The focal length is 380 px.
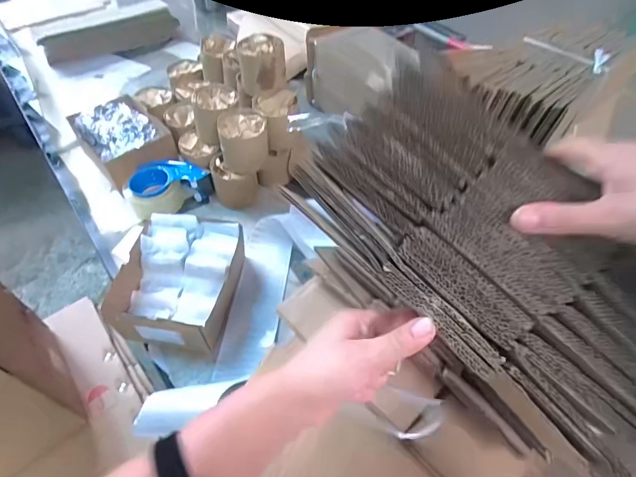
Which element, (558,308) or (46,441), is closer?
(558,308)

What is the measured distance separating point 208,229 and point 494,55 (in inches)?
21.18

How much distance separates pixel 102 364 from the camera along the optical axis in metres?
0.694

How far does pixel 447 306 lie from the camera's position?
0.287 meters

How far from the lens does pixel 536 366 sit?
27.5 cm

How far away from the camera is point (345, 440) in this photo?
404 mm

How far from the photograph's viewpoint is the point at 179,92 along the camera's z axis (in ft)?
2.838

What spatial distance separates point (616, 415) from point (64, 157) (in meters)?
0.983

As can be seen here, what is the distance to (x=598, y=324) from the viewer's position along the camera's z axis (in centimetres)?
27.8

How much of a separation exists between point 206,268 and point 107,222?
0.273 metres

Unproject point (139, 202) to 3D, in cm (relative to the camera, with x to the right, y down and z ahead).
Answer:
(-35.6, -7.2, 73.6)

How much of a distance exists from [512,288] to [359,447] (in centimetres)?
24.0

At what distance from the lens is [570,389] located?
27.2cm

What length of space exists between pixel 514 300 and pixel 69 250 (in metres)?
1.778

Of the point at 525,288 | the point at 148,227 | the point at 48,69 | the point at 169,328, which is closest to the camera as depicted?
the point at 525,288

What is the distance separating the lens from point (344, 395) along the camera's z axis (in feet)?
0.968

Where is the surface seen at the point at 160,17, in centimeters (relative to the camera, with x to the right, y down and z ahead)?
(-49.5, -69.4, 116.2)

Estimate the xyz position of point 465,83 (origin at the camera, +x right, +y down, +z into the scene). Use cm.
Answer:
(21.1, -22.4, 55.7)

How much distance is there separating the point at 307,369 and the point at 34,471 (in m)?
0.664

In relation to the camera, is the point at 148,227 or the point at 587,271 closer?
the point at 587,271

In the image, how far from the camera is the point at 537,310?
281mm

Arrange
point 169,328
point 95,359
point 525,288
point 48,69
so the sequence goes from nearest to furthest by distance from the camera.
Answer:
point 525,288, point 169,328, point 95,359, point 48,69

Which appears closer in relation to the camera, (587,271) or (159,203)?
(587,271)
